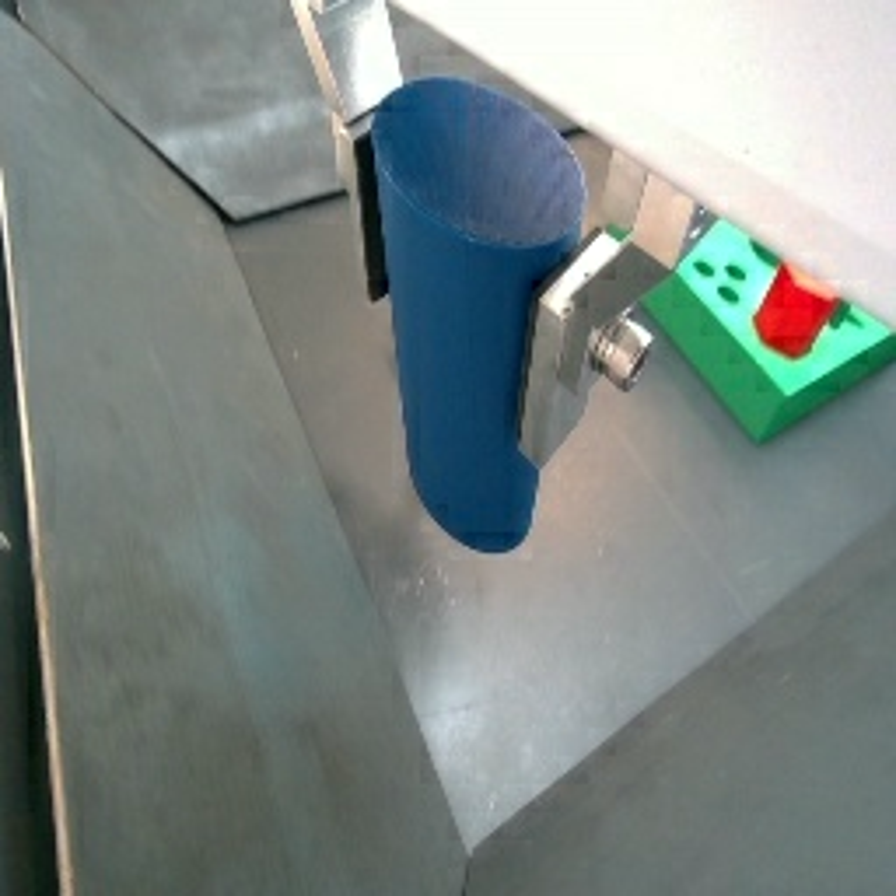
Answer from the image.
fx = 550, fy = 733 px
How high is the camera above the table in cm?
It's 35.4 centimetres up.

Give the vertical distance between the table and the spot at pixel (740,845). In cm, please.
Its height is 8.3 centimetres.

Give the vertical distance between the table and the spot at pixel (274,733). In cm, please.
It's 8.5 centimetres up.

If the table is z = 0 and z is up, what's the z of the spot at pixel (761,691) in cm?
Its height is 4.2 centimetres.

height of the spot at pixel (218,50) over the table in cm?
Its height is 9.6 centimetres.

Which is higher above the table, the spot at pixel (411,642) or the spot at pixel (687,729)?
The spot at pixel (687,729) is higher.

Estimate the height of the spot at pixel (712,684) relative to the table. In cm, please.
It's 2.0 centimetres up.

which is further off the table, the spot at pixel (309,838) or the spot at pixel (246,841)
It's the spot at pixel (246,841).

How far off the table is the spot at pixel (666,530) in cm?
It's 0.0 centimetres up.

